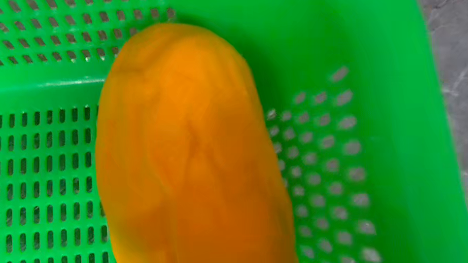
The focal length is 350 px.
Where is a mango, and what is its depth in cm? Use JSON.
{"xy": [196, 225], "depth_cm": 11.1}
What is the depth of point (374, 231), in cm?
10.4
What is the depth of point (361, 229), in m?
0.108
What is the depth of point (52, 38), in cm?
16.0
